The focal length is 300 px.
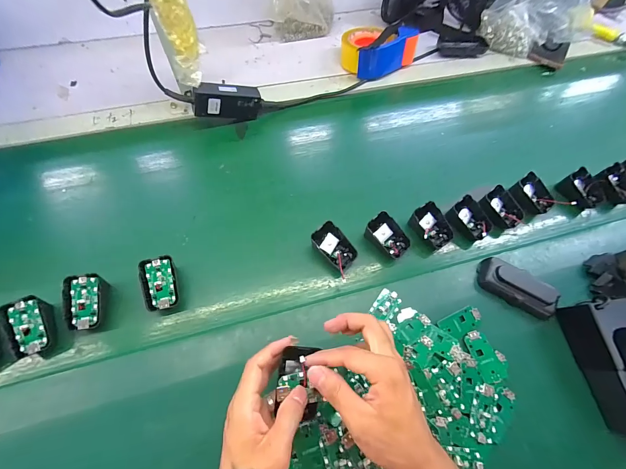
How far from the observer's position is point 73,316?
38.3 cm

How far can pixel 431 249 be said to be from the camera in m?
0.464

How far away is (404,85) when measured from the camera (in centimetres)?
66.0

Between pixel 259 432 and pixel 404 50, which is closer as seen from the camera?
pixel 259 432

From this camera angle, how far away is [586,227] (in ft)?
1.657

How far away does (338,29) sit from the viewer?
2.422ft

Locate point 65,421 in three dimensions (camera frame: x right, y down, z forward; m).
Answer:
(-0.287, 0.219, 0.351)

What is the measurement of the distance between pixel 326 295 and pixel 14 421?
396 millimetres

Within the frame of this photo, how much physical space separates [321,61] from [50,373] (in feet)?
2.365

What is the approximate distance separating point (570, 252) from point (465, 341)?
0.245 m

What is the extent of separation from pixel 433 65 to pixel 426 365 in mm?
655

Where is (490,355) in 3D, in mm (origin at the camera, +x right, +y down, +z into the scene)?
(234, 160, 398)

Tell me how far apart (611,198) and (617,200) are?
13 millimetres

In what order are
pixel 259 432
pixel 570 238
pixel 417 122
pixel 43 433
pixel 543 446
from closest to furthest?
pixel 259 432, pixel 43 433, pixel 543 446, pixel 570 238, pixel 417 122

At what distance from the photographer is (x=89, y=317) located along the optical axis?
0.383 meters

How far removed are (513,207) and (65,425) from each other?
68.5 cm

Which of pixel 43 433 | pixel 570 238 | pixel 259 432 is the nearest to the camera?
pixel 259 432

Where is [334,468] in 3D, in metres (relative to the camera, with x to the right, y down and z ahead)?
(0.023, 0.253, 0.326)

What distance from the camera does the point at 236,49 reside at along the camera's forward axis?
2.206 feet

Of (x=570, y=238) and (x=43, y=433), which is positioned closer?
(x=43, y=433)

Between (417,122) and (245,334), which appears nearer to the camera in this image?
(245,334)

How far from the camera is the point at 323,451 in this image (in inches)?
13.01

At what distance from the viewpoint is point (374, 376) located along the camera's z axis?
258 mm
